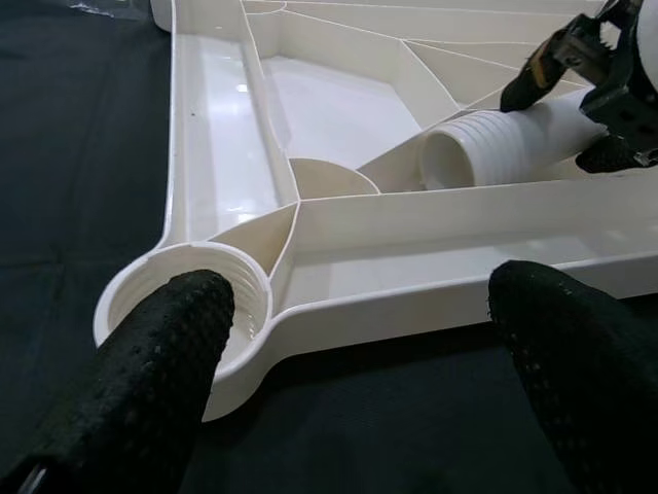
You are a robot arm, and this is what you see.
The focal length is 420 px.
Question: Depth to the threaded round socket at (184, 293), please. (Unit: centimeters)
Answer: 8 centimeters

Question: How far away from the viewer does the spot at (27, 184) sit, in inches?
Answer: 8 inches

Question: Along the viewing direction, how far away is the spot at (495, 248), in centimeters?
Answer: 22 centimeters

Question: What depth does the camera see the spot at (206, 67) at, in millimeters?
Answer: 306 millimeters

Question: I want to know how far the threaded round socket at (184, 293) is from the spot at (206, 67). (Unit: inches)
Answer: 11 inches

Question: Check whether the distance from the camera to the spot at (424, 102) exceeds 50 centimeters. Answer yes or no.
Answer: no

